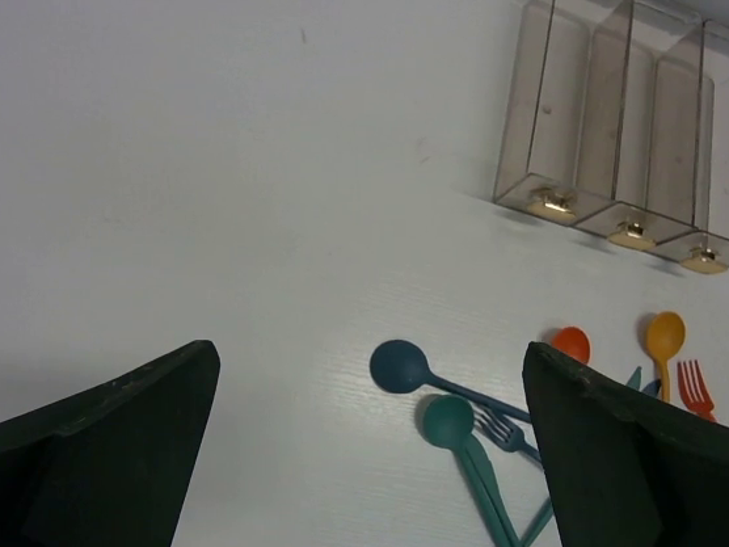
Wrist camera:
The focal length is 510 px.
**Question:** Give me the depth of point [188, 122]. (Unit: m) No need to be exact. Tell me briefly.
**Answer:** The camera sees point [188, 122] at a depth of 0.41 m.

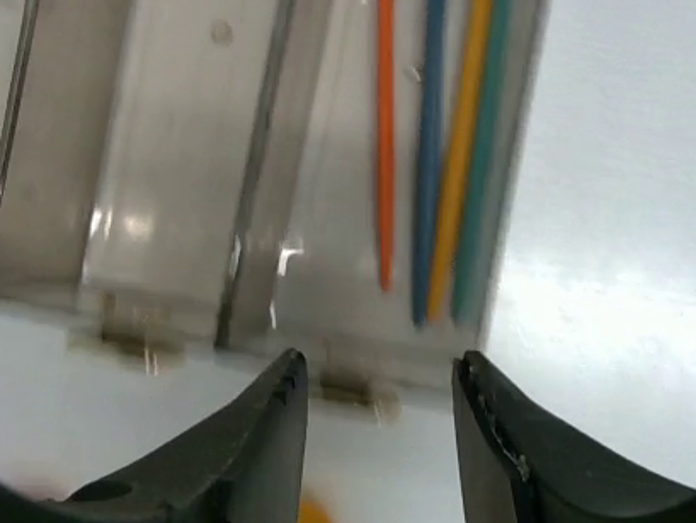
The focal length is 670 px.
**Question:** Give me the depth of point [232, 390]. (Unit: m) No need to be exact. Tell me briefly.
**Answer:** The camera sees point [232, 390] at a depth of 0.26 m.

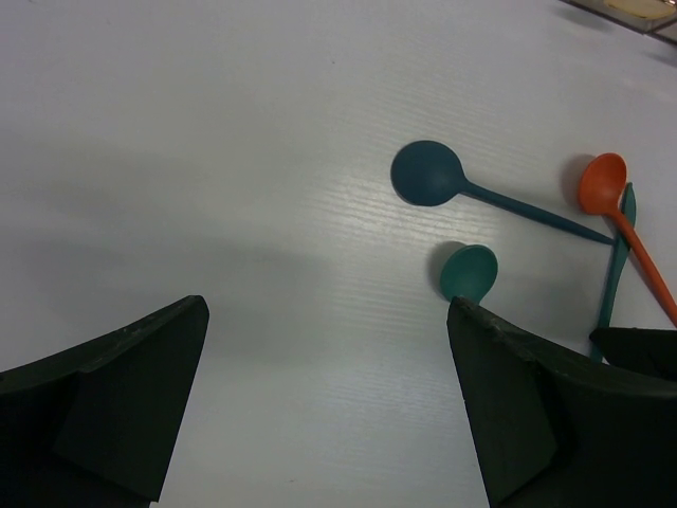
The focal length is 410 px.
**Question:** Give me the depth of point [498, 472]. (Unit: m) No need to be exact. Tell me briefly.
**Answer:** The camera sees point [498, 472] at a depth of 0.10 m.

